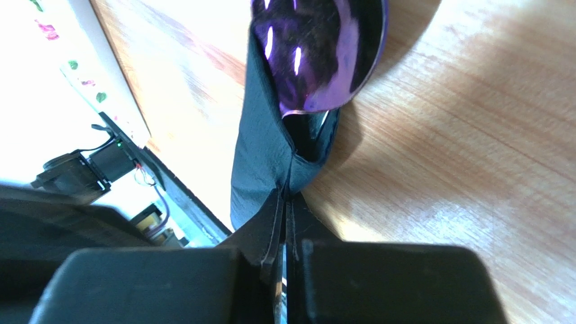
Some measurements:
**What is the depth value of the napkin at [260, 149]? In cm, please.**
13

**For the log: distance between the purple spoon at [317, 54] and the napkin at [260, 149]? In cm, please.**
6

**I need to know which is nearer the camera, the point at [407, 227] or the purple spoon at [317, 54].**
purple spoon at [317, 54]

**what is distance between the point at [407, 227] and the point at [452, 229]
In cm, please.**
2

**Find which of the point at [402, 165] and the point at [318, 164] lies farther from the camera.**
point at [318, 164]

**Could you tell me how far apart the point at [252, 34] and the point at [402, 165] really are? In cm, please.**
6

**I'm trying to figure out if the point at [252, 34] or the point at [513, 173] is closer to the camera. Which?**
point at [513, 173]

